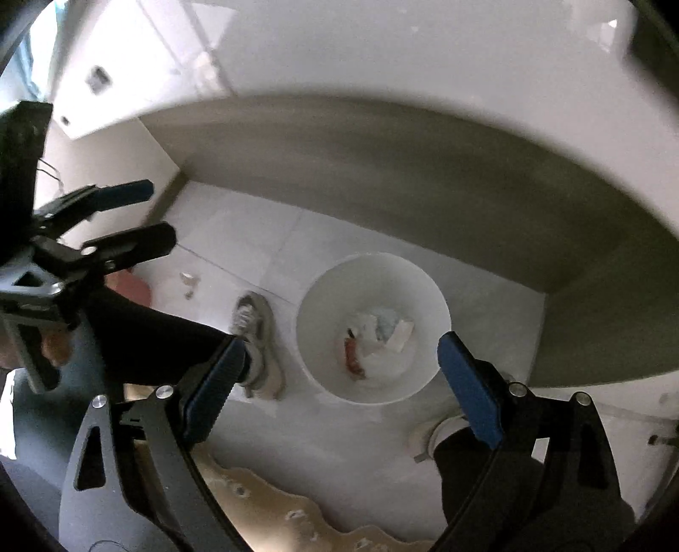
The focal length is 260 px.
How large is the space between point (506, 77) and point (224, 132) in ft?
2.152

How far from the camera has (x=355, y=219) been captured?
0.734 m

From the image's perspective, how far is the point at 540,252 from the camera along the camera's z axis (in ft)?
1.488

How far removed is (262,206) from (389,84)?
0.641 meters

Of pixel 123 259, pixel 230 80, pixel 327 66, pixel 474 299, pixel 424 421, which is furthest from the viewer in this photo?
pixel 474 299

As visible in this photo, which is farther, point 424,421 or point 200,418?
point 424,421

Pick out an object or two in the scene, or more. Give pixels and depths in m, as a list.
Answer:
- white countertop (424,51): 0.236 m
- light tiled floor (254,237): 0.805 m
- white round trash bin (429,292): 0.421 m
- grey sneaker (259,335): 0.598 m

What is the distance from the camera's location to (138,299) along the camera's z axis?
719mm

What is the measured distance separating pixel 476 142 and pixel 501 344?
0.491 metres

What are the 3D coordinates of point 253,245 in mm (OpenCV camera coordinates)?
(-273, -77, 792)

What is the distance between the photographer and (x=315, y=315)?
0.478 meters

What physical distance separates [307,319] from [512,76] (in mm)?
488

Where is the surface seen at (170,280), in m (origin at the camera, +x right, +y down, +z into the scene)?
(-0.616, 0.038, 0.804)

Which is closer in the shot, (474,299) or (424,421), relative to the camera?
(424,421)

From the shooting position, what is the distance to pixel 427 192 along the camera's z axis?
1.631ft

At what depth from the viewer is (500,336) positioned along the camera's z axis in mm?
565

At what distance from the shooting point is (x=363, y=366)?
57.6 centimetres

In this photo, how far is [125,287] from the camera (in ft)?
2.184
